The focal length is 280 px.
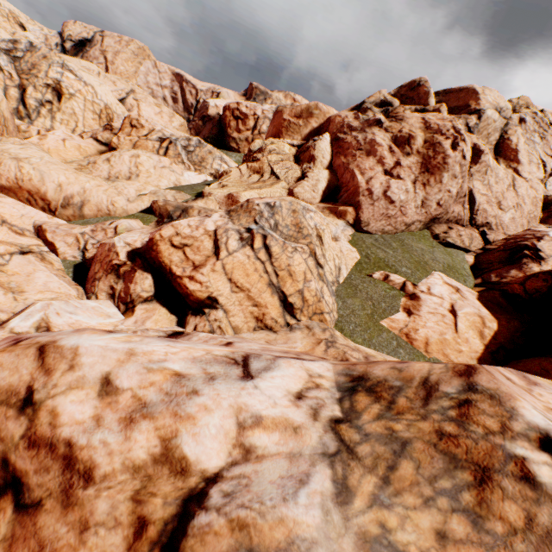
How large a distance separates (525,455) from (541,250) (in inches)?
475

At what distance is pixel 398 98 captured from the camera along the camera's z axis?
17281 mm

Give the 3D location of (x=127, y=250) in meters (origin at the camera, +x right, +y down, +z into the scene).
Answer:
(-4.52, -0.77, 8.39)

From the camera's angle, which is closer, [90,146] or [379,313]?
[379,313]

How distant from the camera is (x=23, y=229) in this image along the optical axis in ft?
31.6

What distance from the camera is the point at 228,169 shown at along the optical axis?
14367mm

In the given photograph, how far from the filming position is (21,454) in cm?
267

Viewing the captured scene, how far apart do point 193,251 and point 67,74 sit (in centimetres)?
4617

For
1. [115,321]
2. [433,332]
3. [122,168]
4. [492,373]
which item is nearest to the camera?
[492,373]

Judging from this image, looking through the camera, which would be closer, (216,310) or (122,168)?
(216,310)

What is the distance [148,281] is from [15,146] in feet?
32.0

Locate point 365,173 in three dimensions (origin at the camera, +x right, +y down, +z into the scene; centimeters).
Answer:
(416, -476, 1285)

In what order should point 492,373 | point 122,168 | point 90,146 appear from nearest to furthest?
point 492,373
point 122,168
point 90,146

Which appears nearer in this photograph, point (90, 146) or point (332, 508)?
point (332, 508)

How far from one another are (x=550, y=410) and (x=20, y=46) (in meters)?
58.2

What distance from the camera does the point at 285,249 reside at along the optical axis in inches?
329

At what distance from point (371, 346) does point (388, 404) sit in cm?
564

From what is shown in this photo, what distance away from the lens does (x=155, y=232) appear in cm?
785

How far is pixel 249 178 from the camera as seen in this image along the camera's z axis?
14297 millimetres

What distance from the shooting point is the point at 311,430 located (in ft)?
9.69

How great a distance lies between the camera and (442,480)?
2.48m

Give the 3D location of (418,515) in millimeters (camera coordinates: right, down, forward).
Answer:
(1203, 2017, 2326)

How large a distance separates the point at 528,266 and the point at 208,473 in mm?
13278
